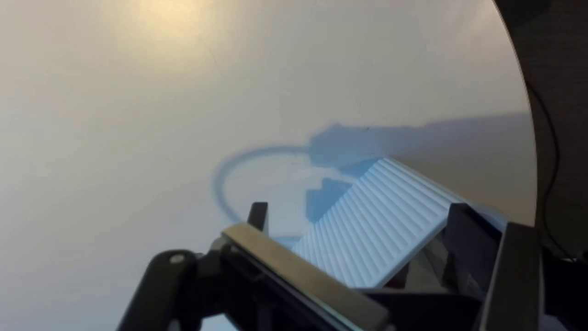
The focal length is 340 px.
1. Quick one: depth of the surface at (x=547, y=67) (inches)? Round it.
around 48 inches
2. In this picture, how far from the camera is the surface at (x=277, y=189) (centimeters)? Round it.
around 34 centimeters
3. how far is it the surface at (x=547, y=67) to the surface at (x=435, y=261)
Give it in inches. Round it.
around 49 inches
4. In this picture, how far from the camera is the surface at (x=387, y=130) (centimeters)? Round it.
around 33 centimeters
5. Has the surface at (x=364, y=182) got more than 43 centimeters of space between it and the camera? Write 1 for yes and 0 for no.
0
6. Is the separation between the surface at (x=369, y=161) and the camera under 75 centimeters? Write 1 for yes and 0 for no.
1
